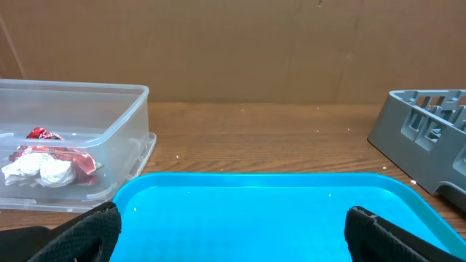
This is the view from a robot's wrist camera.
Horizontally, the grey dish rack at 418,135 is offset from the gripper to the right.
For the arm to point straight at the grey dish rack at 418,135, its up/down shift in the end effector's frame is 98 mm down.
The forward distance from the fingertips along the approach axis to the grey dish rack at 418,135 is 264 mm.
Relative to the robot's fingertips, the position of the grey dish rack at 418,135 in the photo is higher.
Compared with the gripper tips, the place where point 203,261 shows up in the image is lower.
